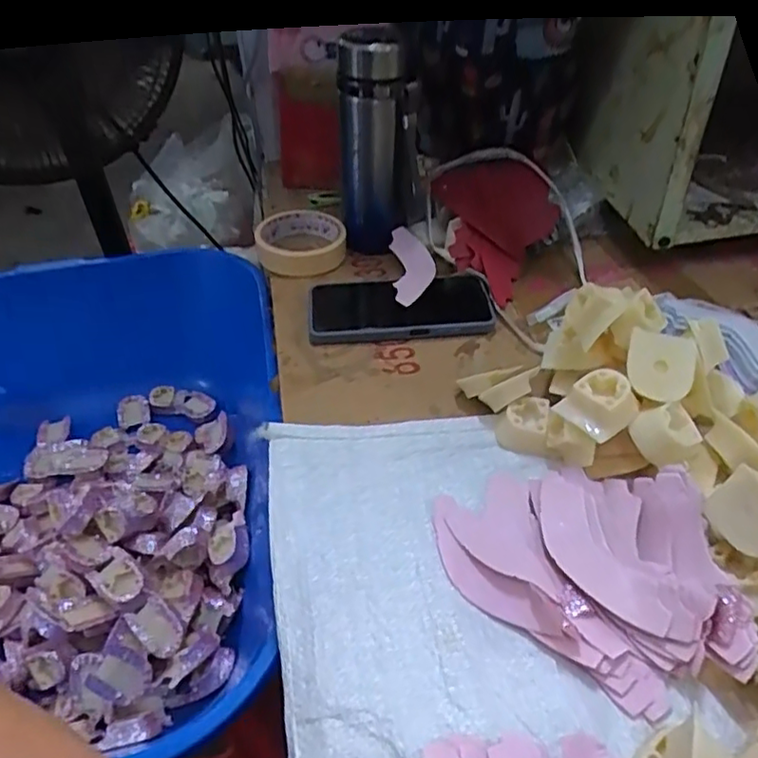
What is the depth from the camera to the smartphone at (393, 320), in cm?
57.3
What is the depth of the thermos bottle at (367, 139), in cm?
61.3
